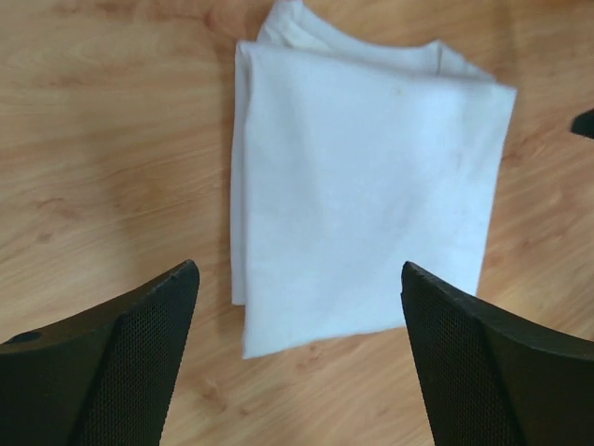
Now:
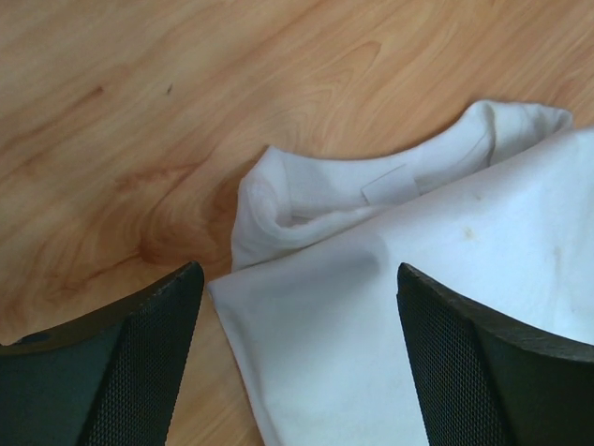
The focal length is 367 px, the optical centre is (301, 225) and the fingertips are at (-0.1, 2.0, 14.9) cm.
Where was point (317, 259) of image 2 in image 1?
[305, 66]
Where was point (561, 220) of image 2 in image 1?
[468, 135]
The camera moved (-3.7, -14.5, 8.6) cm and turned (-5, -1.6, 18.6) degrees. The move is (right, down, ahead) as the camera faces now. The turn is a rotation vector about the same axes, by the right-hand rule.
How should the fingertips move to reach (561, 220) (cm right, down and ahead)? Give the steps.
Match in image 1: (468, 135)
Lens distortion: small
Corrected for the turn = (468, 135) rotated by (5, 1.6, -18.6) degrees = (441, 46)
Shift in y = 46 - 220 = -174 px
Pixels from centre = 46 - 225 = -179 px
Depth = (focal length * move down - pixels from centre * move ahead) / shift = (367 * (-14.5) - (-179) * 8.6) / (-174) = (-5321.5 - (-1539.4)) / (-174) = -3782.1 / (-174) = 21.7 cm
Right of the camera ≈ 15.6 cm
Down from the camera ≈ -0.3 cm
Offset = (right, down, depth) - fingertips = (15.6, -0.3, 21.7) - (-0.1, 2.0, 14.9) = (15.7, -2.3, 6.8) cm
Between the fingers? no
